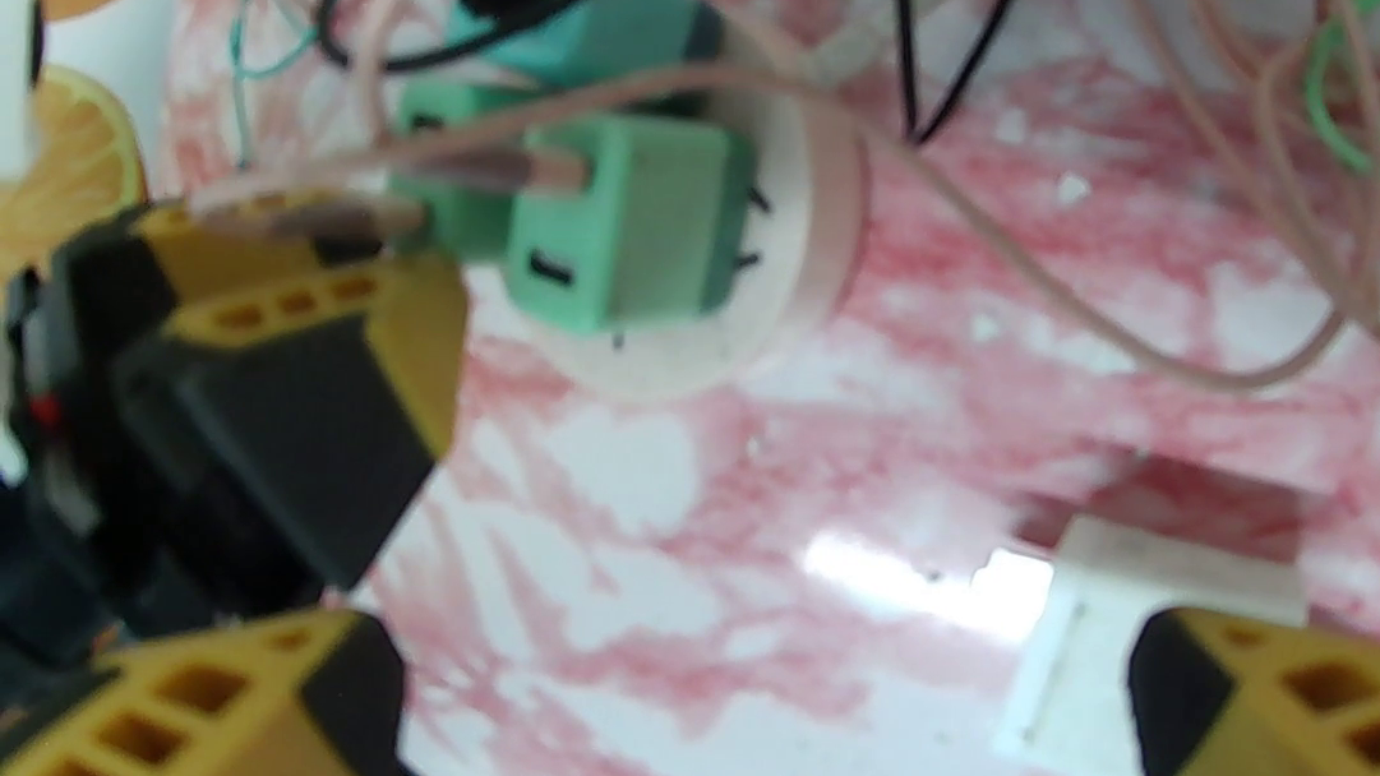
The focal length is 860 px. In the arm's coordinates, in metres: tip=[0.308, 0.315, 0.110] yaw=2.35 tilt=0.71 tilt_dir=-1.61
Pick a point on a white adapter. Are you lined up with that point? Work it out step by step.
White adapter: at (1069, 719)
Where the gripper would land if lowered straight down: (1021, 482)
Gap right in the picture ≈ 0.021 m
Gap up in the picture ≈ -0.045 m
Picture right, in the arm's axes = (cos(yaw), sin(yaw)) = (cos(2.35), sin(2.35)) = (-0.703, 0.711)
Picture up, in the arm's axes = (-sin(yaw), cos(yaw)) = (-0.711, -0.703)
Move = gap right × picture right + gap up × picture up = 0.021 × (-0.703, 0.711) + (-0.045) × (-0.711, -0.703) = (0.017, 0.047) m
Goal = tip + move = (0.308, 0.315) + (0.017, 0.047) = (0.325, 0.362) m
Length of the move = √(0.017² + 0.047²) = 0.050 m
Lined up (within 0.02 m)? 0.050 ≥ 0.02, so no
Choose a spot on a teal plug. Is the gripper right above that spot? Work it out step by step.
Teal plug: at (644, 248)
Where the gripper would land if lowered straight down: (1021, 482)
Gap right in the picture ≈ -0.051 m
Gap up in the picture ≈ 0.053 m
Picture right, in the arm's axes = (cos(yaw), sin(yaw)) = (cos(2.35), sin(2.35)) = (-0.703, 0.711)
Picture up, in the arm's axes = (-sin(yaw), cos(yaw)) = (-0.711, -0.703)
Move = gap right × picture right + gap up × picture up = -0.051 × (-0.703, 0.711) + 0.053 × (-0.711, -0.703) = (-0.002, -0.074) m
Goal = tip + move = (0.308, 0.315) + (-0.002, -0.074) = (0.306, 0.241) m
Length of the move = √((-0.002)² + (-0.074)²) = 0.074 m
Lined up (within 0.02 m)? 0.074 ≥ 0.02, so no
